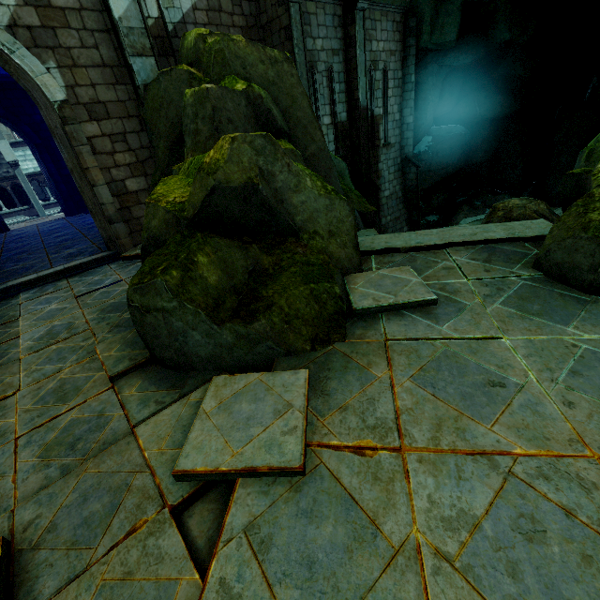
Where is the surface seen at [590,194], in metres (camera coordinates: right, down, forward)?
(3.69, -1.34, 3.81)

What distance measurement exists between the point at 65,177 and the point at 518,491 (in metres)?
20.4

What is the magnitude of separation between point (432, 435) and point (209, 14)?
40.8ft

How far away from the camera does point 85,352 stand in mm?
4277

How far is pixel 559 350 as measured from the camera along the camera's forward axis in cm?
286

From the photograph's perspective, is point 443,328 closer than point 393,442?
No

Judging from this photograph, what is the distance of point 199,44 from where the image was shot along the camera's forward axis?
22.2ft

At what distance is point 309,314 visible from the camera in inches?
141

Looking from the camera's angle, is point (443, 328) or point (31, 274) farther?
point (31, 274)

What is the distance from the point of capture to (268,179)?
13.7 feet

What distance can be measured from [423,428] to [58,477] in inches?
123

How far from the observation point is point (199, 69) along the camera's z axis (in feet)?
22.5

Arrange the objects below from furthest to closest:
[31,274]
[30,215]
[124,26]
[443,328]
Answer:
[30,215]
[31,274]
[124,26]
[443,328]

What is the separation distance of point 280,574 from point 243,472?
0.65 meters

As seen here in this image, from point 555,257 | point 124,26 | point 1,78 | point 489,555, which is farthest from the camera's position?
point 1,78

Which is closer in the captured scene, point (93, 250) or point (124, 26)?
point (124, 26)

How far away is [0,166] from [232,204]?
30383 mm

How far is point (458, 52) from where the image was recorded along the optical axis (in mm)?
14141

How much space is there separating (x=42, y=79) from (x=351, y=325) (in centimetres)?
814

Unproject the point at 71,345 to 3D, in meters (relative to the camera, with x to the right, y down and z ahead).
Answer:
(-3.42, 0.68, 4.50)

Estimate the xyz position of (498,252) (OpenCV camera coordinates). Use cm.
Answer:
(314, -75, 475)

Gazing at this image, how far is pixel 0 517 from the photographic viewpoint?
2.33 meters

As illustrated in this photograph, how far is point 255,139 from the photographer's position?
4043 mm
